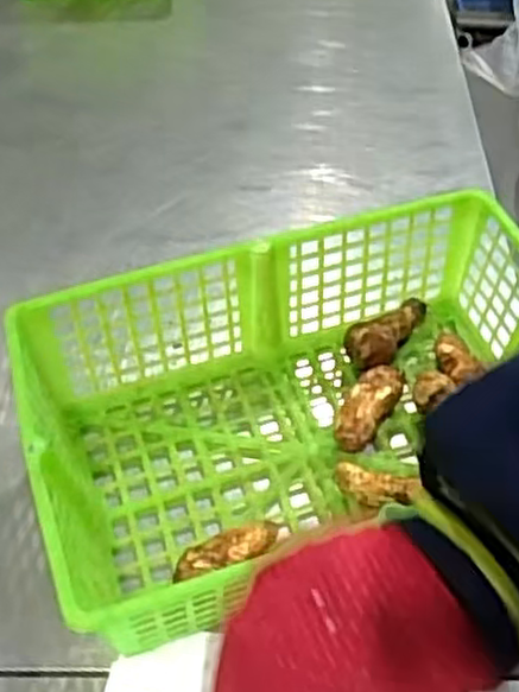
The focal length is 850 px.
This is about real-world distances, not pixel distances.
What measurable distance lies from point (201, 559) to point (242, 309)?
178mm

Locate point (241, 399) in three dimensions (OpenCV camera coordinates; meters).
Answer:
(-0.012, 0.038, 0.610)

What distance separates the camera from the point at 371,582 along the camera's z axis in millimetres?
294

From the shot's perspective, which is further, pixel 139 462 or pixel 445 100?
pixel 445 100

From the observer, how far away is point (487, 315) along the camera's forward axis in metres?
0.618

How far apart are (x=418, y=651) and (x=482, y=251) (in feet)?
1.235

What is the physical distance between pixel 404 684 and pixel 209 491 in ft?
0.941

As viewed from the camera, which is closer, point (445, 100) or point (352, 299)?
point (352, 299)

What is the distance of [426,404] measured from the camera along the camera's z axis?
571mm

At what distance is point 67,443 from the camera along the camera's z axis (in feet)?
1.879

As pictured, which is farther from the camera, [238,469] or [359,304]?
[359,304]

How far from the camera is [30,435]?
47.4cm

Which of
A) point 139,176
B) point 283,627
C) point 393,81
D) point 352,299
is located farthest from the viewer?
point 393,81

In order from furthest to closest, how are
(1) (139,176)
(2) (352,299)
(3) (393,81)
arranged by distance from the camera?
1. (3) (393,81)
2. (1) (139,176)
3. (2) (352,299)

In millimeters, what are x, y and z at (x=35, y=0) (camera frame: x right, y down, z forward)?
(-250, -386, 935)

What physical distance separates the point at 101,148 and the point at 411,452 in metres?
0.403

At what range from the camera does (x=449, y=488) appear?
1.046ft

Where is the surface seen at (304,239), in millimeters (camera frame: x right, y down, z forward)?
(31, -73, 577)

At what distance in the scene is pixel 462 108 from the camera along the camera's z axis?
2.707ft

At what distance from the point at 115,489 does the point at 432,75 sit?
1.777 ft

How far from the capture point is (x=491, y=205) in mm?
588

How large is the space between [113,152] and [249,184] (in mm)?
131

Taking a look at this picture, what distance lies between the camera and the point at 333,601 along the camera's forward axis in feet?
0.964
